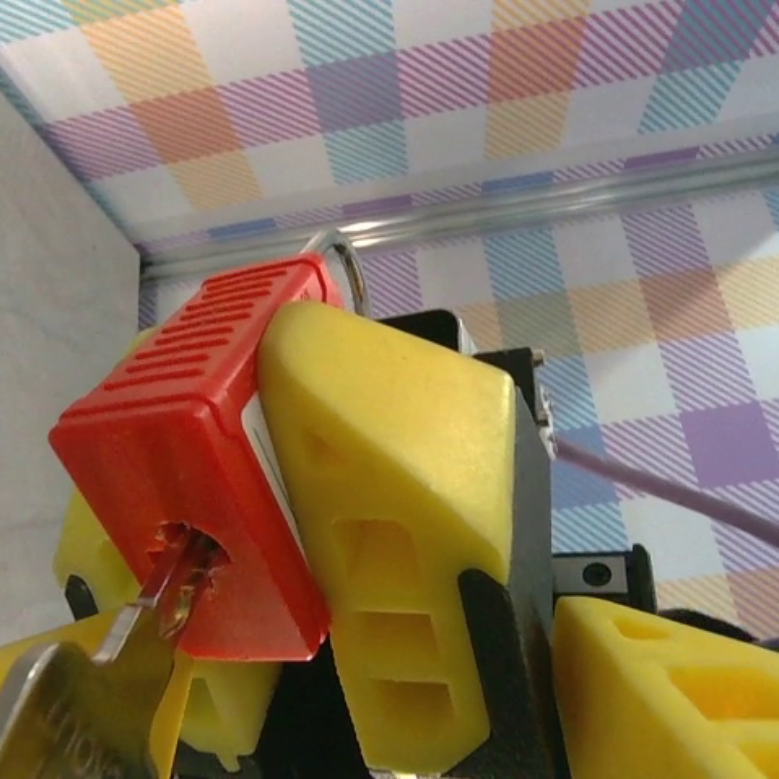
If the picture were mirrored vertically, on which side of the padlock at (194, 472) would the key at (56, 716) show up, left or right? left
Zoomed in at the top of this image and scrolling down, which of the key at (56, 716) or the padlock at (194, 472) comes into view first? the padlock
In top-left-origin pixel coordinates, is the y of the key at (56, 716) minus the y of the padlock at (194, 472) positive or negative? positive
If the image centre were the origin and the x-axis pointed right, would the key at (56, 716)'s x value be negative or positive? negative
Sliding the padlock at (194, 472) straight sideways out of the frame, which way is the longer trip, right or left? right
